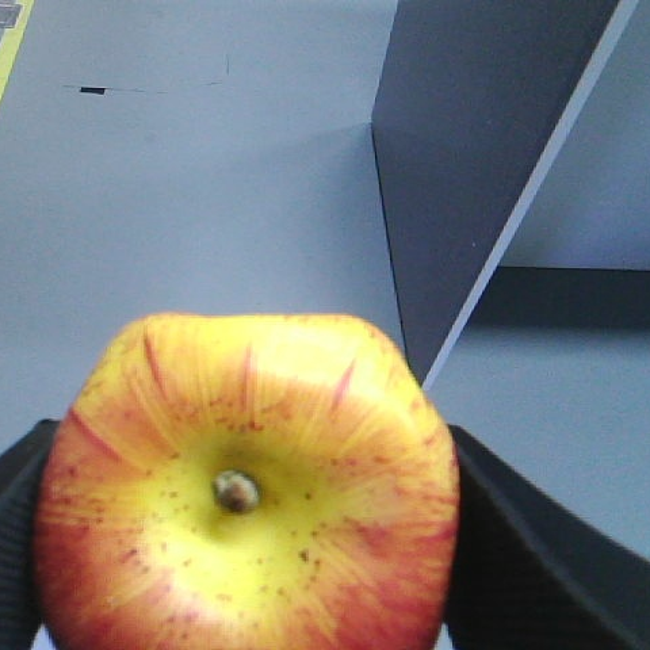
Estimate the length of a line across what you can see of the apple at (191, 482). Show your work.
True size ≈ 6.3 cm
Edges: (42, 482), (457, 482)
Size in pixels = 457 − 42 = 415 px
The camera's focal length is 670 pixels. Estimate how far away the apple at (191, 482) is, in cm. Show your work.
Depth = focal length × true size ÷ size in pixels = 670 × 6.3 ÷ 415 = 10.2 cm
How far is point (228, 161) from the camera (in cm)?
160.5
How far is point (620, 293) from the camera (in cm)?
142.5
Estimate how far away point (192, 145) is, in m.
1.635
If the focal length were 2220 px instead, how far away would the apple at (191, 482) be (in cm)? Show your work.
Depth = focal length × true size ÷ size in pixels = 2220 × 6.3 ÷ 415 = 33.7 cm
